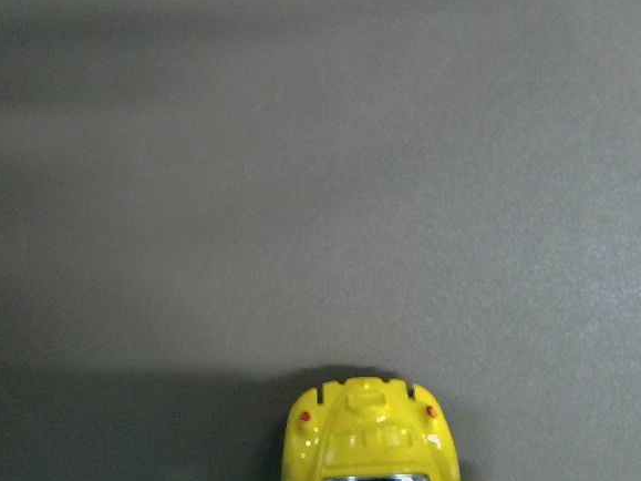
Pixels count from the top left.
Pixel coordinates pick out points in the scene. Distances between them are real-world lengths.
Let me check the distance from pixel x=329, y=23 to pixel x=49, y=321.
0.118 m
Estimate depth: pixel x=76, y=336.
0.150 m
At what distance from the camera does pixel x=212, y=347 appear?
0.151 m
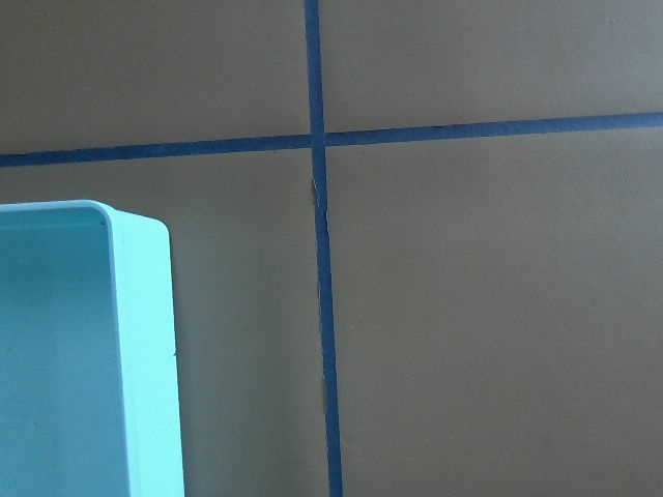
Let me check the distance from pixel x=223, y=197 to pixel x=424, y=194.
0.154 m
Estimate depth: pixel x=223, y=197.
0.368 m
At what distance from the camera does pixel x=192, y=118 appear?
0.367 m
